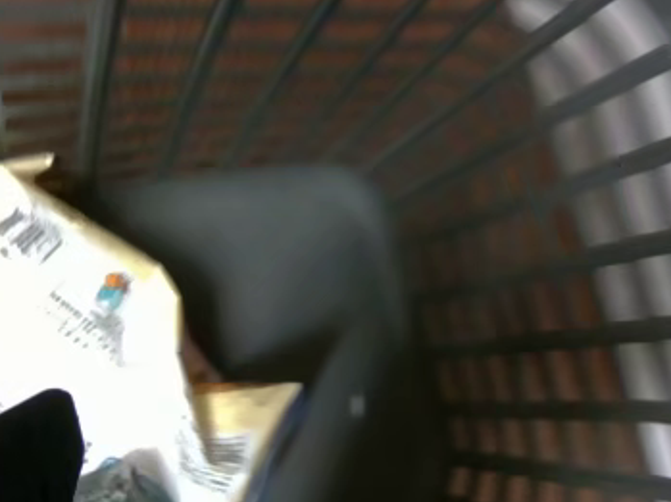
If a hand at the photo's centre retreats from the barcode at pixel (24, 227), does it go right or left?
right
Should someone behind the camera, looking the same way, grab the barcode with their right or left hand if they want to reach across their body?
right
